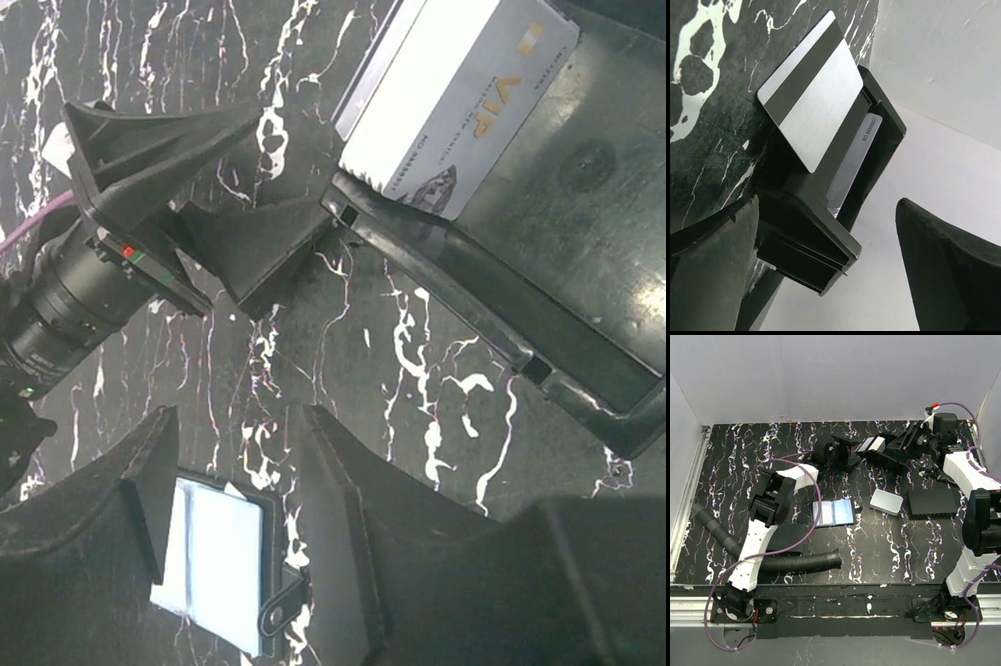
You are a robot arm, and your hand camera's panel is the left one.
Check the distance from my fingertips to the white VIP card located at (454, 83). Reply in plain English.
That's about 0.159 meters.
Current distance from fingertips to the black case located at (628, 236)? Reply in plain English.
Close to 0.180 meters.
